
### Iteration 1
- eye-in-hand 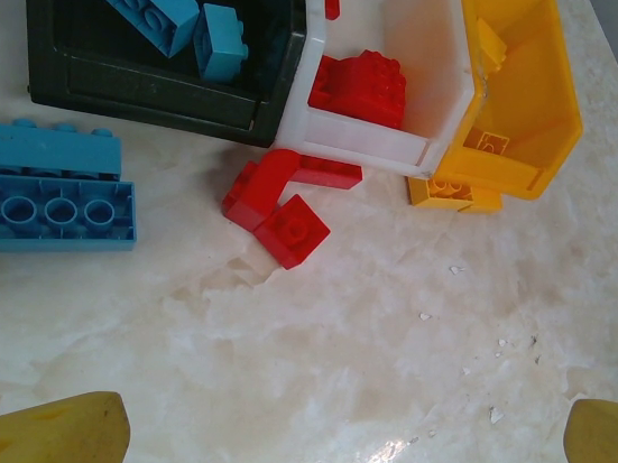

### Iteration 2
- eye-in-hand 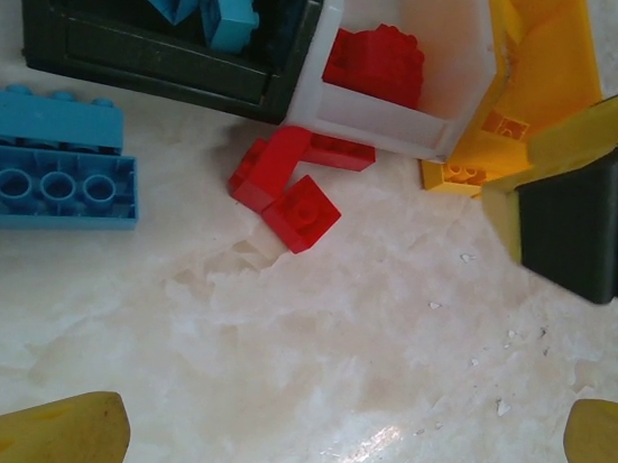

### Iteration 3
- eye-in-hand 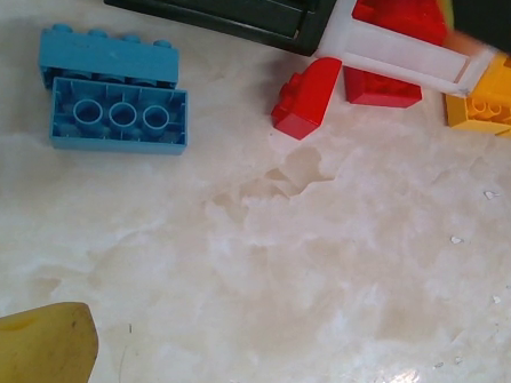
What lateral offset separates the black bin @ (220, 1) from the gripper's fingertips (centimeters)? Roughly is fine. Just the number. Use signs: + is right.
-5
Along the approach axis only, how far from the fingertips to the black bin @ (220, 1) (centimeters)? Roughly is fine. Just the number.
19
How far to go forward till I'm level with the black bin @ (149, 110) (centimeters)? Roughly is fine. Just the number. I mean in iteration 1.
17
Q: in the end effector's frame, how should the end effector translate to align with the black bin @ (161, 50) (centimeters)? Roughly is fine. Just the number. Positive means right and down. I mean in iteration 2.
-9, -7
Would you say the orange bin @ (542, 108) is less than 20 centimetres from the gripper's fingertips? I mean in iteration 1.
Nope
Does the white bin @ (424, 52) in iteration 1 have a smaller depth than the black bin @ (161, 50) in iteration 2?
Nope
